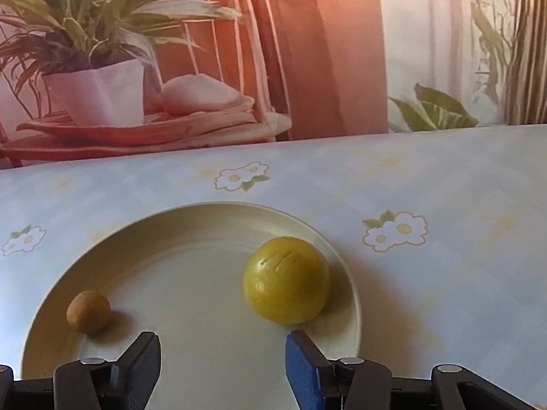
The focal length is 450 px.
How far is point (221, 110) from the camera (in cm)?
49.3
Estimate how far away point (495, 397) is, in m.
0.072
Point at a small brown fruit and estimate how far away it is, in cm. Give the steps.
Pixel: (89, 310)
Endpoints: (78, 293), (98, 333)
Span in the image = √((98 − 78)² + (333 − 293)²) = 45 px
Real span ≈ 2.8 cm
Distance = focal length × real span / span in the image = 450 × 2.8 / 45 = 28.0 cm
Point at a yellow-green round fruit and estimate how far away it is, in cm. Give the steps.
Pixel: (286, 280)
Endpoints: (248, 261), (328, 301)
Span in the image = √((328 − 248)² + (301 − 261)²) = 89 px
Real span ≈ 4.6 cm
Distance = focal length × real span / span in the image = 450 × 4.6 / 89 = 23.3 cm
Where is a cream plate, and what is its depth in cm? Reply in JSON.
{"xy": [99, 260], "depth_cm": 29.9}
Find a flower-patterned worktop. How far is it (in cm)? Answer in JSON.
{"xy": [482, 200], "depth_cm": 28.2}
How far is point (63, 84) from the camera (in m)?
0.511
